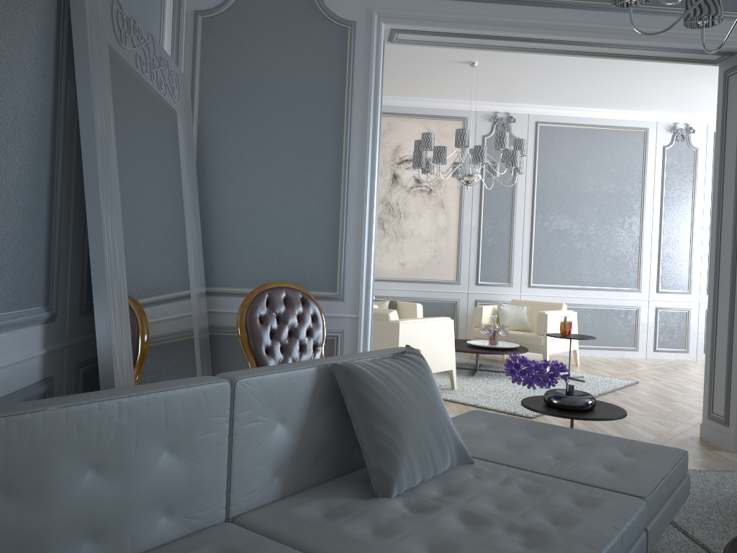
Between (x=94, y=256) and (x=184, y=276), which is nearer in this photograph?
(x=94, y=256)

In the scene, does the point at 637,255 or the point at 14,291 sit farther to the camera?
the point at 637,255

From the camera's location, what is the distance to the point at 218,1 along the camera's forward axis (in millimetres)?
3247

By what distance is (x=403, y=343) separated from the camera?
4.36m

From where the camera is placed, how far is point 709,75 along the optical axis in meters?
5.71

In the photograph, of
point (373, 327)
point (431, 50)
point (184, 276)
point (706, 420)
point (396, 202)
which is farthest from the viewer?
point (396, 202)

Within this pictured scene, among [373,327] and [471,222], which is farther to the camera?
[471,222]

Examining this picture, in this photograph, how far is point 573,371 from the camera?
19.4 feet

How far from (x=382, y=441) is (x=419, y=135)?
18.8 ft

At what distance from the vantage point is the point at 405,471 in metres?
1.60

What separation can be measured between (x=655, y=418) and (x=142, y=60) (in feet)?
12.3

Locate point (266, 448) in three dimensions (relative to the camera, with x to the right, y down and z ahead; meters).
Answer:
(-0.24, 0.43, 1.50)

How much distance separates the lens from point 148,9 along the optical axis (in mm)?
2583

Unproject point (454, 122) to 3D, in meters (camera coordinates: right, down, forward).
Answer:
(0.94, -1.57, 7.01)

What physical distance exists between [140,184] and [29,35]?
697mm

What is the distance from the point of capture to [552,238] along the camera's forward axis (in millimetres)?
7089

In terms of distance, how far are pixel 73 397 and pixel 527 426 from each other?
5.48ft

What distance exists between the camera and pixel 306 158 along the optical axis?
328 centimetres

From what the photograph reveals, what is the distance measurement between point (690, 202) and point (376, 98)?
528cm

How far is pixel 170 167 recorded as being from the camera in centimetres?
270

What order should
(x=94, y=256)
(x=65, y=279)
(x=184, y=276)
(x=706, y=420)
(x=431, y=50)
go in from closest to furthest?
(x=94, y=256) → (x=65, y=279) → (x=184, y=276) → (x=706, y=420) → (x=431, y=50)

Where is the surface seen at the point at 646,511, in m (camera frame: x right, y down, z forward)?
(0.71, 0.62, 1.62)

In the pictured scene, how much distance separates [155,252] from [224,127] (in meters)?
1.12
